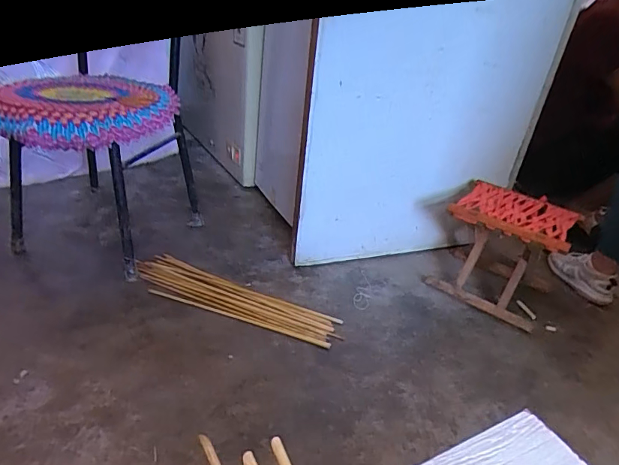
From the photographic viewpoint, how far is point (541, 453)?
1.457ft

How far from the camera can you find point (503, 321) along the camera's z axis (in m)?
1.046

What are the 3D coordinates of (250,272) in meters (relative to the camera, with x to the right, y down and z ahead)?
(-0.167, 0.113, 1.221)

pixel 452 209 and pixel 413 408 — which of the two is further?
pixel 452 209

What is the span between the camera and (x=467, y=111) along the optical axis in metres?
0.967

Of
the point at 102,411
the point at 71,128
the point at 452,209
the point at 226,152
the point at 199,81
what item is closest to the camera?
the point at 102,411

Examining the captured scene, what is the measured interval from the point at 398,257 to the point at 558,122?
572 mm

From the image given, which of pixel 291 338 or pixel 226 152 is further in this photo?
pixel 226 152

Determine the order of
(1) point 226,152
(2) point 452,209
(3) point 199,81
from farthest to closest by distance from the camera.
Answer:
1. (3) point 199,81
2. (1) point 226,152
3. (2) point 452,209

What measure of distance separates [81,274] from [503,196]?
111.2 centimetres

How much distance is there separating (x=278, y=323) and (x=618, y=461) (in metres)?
0.695

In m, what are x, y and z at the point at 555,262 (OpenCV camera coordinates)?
(0.693, 0.085, 1.217)

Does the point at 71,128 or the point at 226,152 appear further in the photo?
the point at 226,152

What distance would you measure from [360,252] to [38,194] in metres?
1.135

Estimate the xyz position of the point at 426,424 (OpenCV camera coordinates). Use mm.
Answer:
(223, 364, 819)

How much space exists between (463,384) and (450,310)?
234 mm

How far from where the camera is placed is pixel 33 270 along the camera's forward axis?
1185mm

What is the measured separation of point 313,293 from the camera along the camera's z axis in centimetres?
113.5

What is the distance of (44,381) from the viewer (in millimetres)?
826

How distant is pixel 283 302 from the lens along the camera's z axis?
3.527ft

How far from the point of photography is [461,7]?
0.609m

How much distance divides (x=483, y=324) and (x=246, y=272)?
25.04 inches

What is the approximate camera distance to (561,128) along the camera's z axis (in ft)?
3.989
